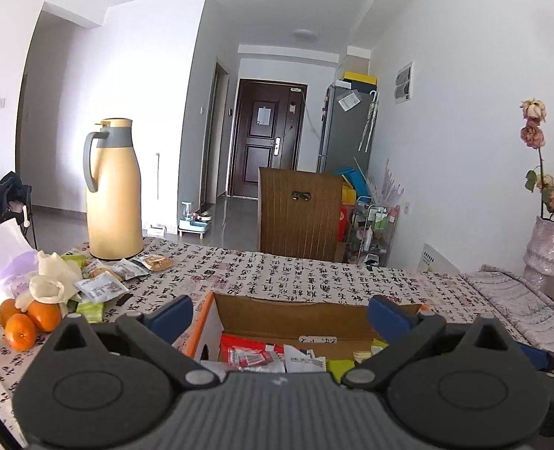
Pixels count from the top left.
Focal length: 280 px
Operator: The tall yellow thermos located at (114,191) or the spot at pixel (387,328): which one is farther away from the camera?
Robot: The tall yellow thermos located at (114,191)
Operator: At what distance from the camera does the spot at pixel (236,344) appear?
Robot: 28 centimetres
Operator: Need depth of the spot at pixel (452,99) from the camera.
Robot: 127 centimetres
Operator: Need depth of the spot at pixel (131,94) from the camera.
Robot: 241 centimetres
